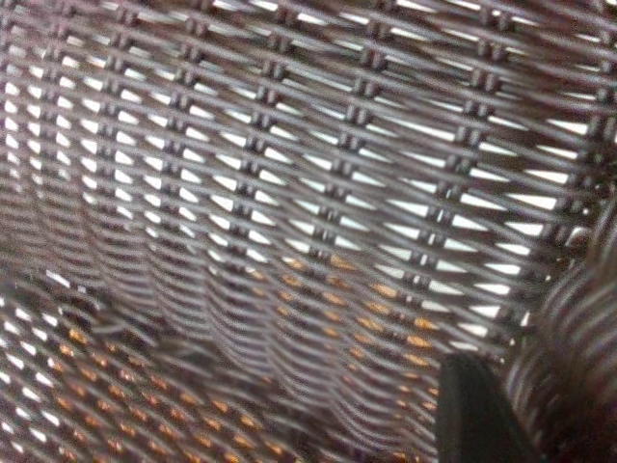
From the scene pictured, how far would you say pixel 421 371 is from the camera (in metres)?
0.17
